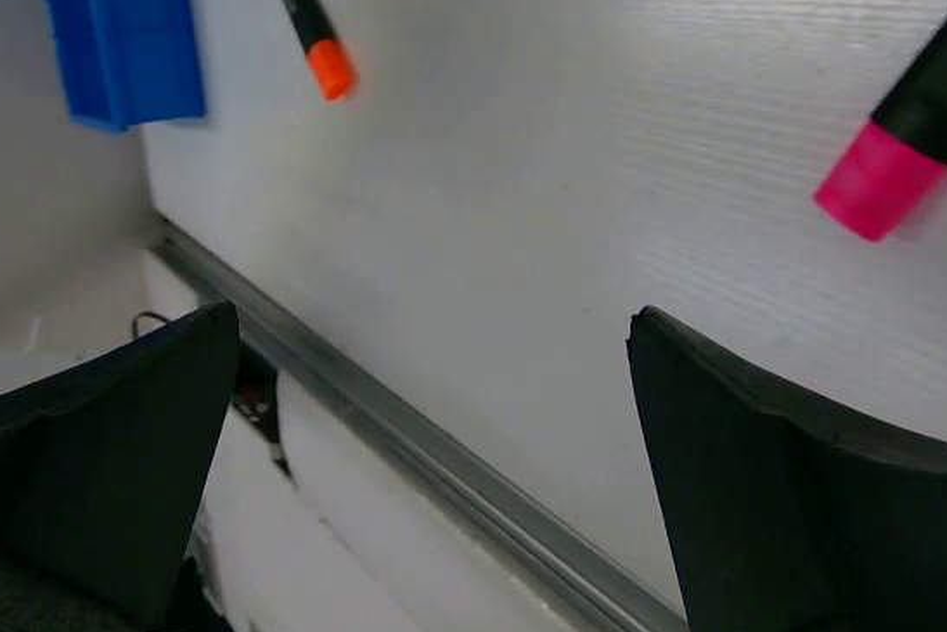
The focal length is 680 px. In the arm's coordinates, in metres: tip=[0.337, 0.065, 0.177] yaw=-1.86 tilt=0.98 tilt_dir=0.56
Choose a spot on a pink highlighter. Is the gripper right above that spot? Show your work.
Pink highlighter: at (940, 106)
Spot straight below the gripper: (771, 200)
Gap right in the image ≈ 0.052 m
Gap up in the image ≈ 0.039 m
Image right, in the arm's axes = (cos(yaw), sin(yaw)) = (cos(-1.86), sin(-1.86)) = (-0.285, -0.958)
Image up, in the arm's axes = (-sin(yaw), cos(yaw)) = (0.958, -0.285)
Move = gap right × image right + gap up × image up = 0.052 × (-0.285, -0.958) + 0.039 × (0.958, -0.285) = (0.023, -0.061) m
New position = tip + move = (0.337, 0.065) + (0.023, -0.061) = (0.360, 0.004) m
Length of the move = √(0.023² + (-0.061)²) = 0.065 m
Lined up (within 0.02 m)? 0.065 ≥ 0.02, so no
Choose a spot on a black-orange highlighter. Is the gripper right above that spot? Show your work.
Black-orange highlighter: at (333, 70)
Spot straight below the gripper: (771, 200)
Gap right in the image ≈ -0.288 m
Gap up in the image ≈ 0.033 m
Image right, in the arm's axes = (cos(yaw), sin(yaw)) = (cos(-1.86), sin(-1.86)) = (-0.285, -0.958)
Image up, in the arm's axes = (-sin(yaw), cos(yaw)) = (0.958, -0.285)
Move = gap right × image right + gap up × image up = -0.288 × (-0.285, -0.958) + 0.033 × (0.958, -0.285) = (0.114, 0.266) m
New position = tip + move = (0.337, 0.065) + (0.114, 0.266) = (0.451, 0.331) m
Length of the move = √(0.114² + 0.266²) = 0.289 m
Lined up (within 0.02 m)? 0.289 ≥ 0.02, so no
